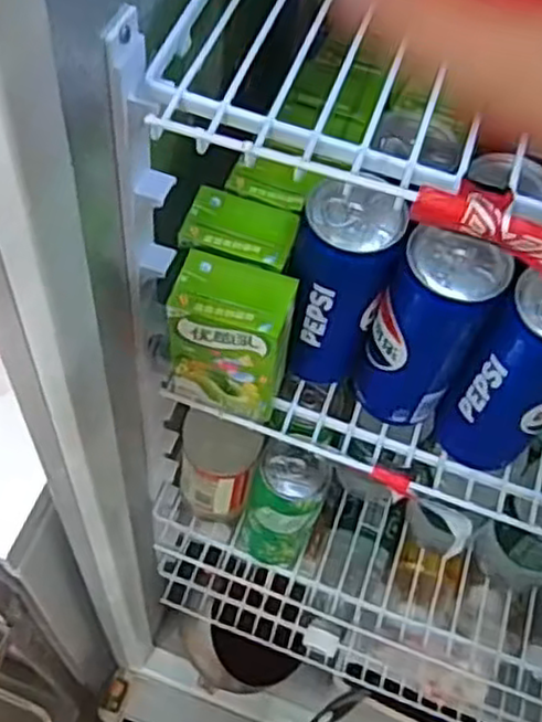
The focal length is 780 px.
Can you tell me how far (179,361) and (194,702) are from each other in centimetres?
75.9

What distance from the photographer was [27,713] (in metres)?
1.163

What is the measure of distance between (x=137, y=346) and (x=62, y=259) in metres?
0.149

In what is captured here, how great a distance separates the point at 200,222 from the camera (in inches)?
17.50

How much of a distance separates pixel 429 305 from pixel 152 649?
789 mm

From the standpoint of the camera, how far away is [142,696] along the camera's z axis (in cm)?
106.6

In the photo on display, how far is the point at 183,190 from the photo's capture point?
0.451 m

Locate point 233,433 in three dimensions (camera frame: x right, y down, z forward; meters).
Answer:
(-0.030, 0.057, 0.621)

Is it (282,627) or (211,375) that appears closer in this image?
(211,375)

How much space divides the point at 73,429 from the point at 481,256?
9.81 inches

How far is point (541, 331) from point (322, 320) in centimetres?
12.1

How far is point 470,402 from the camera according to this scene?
45.3cm

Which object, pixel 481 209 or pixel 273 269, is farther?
pixel 273 269

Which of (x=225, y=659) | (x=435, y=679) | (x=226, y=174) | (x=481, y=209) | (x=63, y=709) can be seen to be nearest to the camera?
(x=481, y=209)

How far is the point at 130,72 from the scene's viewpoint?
326 millimetres

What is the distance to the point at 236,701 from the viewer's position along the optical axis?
1.050m

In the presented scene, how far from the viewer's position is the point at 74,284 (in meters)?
0.370

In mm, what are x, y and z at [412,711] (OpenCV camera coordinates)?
(147, 366, 841)

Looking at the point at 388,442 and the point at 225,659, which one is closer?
the point at 388,442

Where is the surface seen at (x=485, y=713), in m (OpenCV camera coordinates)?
(0.213, 0.351, 0.806)

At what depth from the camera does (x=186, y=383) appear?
0.492m

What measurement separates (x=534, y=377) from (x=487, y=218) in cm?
14.9

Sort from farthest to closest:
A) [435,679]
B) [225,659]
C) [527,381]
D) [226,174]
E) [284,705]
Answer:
[284,705] → [225,659] → [435,679] → [226,174] → [527,381]
